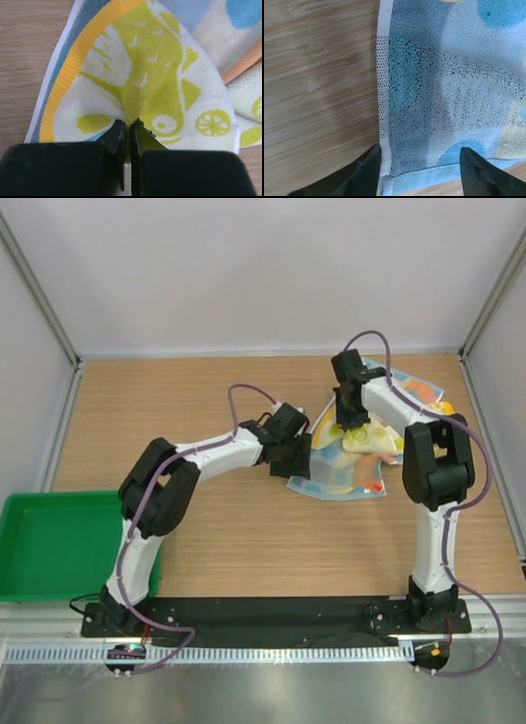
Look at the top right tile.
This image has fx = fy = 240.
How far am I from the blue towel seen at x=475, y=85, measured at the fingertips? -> Measured at the fingertips, my distance to the blue towel seen at x=475, y=85 is 0.054 m.
